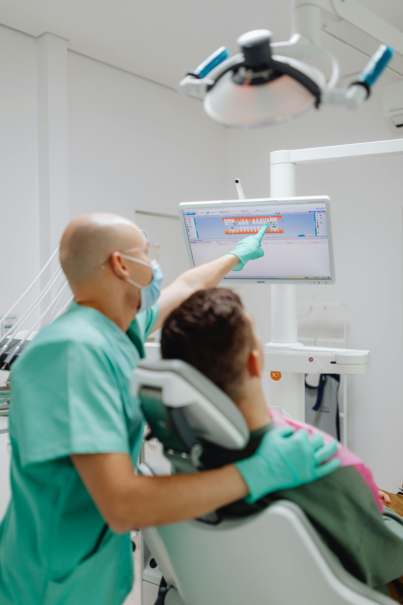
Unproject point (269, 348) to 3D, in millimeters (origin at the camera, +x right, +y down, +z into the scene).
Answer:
(288, 195, 2100)

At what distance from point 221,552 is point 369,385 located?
111 inches

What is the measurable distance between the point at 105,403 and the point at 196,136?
11.3ft

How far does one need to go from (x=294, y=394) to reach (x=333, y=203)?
6.52 ft

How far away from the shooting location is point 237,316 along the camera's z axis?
36.3 inches

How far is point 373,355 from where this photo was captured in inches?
135

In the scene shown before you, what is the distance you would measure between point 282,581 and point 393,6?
2797mm

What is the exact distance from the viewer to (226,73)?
35.8 inches

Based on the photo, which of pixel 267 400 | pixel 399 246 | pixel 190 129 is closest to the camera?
pixel 267 400

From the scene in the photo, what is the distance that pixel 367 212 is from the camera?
3.44 metres

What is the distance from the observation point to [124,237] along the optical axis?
3.54ft

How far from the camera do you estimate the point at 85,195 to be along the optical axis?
3.19m

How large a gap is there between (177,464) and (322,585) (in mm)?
324

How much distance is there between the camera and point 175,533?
0.91m

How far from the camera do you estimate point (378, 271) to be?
134 inches

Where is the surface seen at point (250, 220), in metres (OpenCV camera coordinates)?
(0.19, -0.31, 1.90)

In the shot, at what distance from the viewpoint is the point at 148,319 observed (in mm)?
1443

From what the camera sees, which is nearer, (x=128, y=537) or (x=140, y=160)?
(x=128, y=537)

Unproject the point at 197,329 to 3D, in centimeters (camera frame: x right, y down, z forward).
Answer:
(-1, 5, 91)

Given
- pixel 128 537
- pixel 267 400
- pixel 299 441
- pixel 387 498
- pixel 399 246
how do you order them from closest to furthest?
pixel 299 441 → pixel 128 537 → pixel 387 498 → pixel 267 400 → pixel 399 246

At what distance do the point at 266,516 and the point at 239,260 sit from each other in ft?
3.71

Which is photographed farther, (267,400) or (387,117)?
(387,117)
